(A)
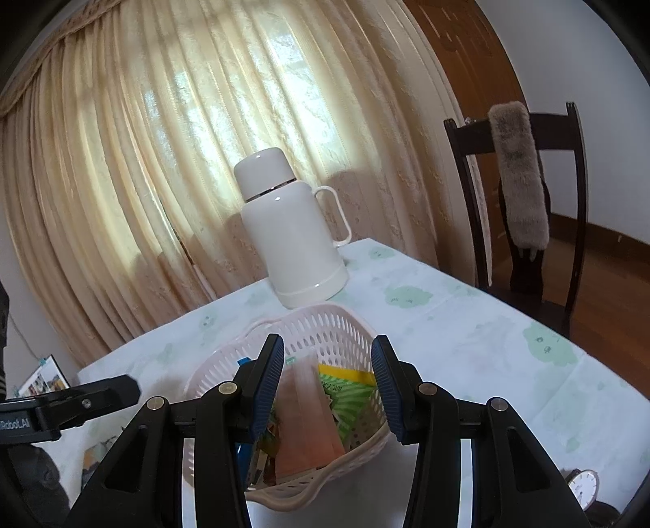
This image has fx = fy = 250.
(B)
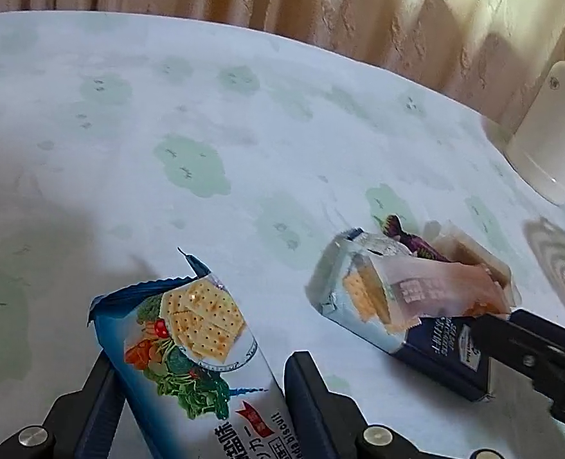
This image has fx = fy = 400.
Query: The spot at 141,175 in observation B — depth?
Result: ~23.8cm.
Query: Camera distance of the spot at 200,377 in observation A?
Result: ~19.9cm.
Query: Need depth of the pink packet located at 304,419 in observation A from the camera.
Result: ~14.4cm.
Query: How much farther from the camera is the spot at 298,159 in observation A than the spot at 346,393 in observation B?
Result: 63.9cm.
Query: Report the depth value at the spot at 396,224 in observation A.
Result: ~102.4cm.
